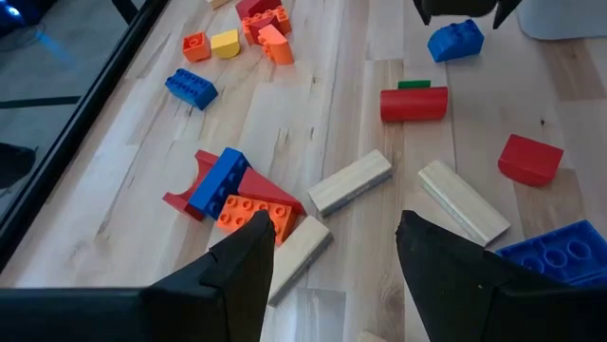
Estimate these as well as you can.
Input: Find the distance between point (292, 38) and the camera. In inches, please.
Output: 16.5 inches, roughly.
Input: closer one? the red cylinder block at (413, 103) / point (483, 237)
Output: The closer one is point (483, 237).
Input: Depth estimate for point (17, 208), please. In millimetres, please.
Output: 339 millimetres, roughly.
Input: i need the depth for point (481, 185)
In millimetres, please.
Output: The camera is 260 millimetres from point (481, 185).
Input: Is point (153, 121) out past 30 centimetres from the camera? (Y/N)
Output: Y
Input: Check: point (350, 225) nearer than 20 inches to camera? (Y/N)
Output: Y
